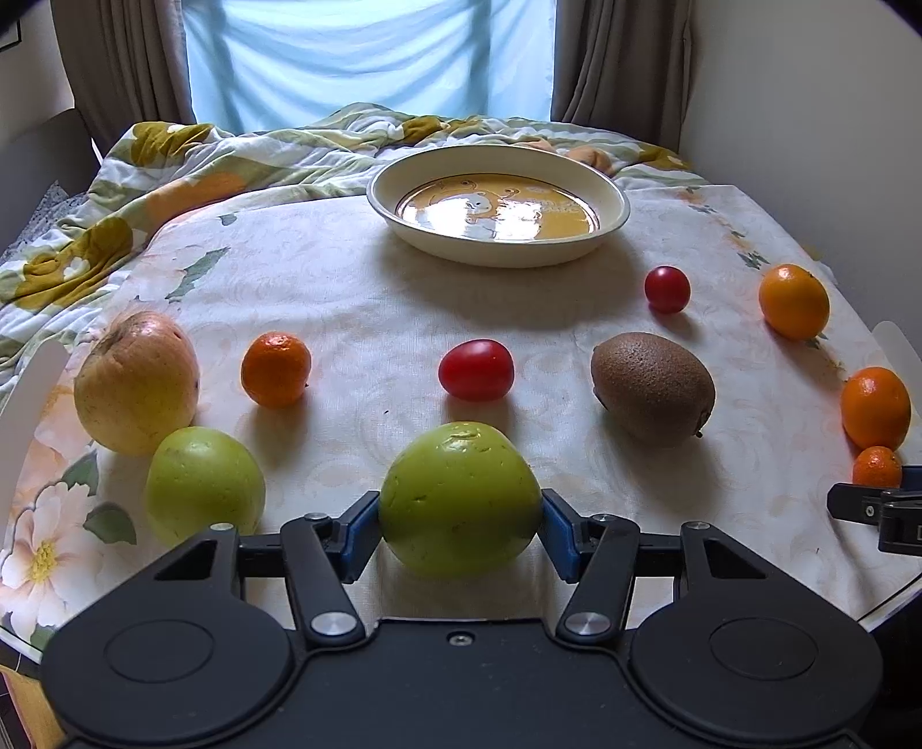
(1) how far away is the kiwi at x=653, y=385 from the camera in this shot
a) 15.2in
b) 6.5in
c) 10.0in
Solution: b
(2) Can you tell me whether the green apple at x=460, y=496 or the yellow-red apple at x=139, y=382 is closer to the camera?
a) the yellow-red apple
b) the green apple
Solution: b
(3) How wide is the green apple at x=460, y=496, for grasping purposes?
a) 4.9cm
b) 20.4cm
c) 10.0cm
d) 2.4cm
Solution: a
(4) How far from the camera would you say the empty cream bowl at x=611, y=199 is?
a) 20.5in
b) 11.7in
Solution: b
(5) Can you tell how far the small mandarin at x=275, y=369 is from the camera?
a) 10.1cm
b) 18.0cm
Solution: b
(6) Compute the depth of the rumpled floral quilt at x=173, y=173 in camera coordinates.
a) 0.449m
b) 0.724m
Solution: b
